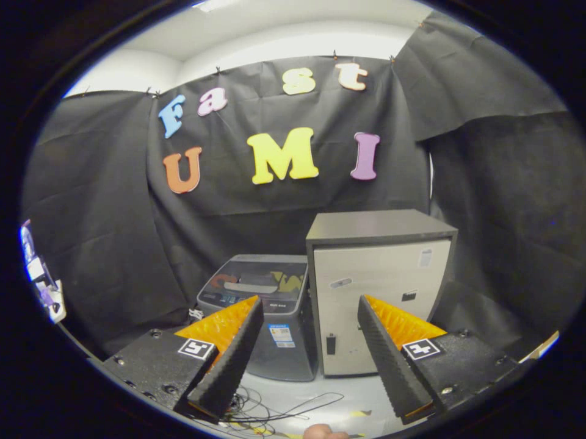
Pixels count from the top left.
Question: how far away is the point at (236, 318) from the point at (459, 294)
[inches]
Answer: 19.9

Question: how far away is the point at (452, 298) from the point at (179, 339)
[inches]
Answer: 21.1

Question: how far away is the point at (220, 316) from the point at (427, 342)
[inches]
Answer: 5.0

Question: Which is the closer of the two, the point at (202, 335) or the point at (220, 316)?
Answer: point at (202, 335)

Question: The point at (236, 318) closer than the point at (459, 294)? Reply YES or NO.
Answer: YES.

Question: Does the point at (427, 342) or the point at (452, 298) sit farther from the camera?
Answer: point at (452, 298)

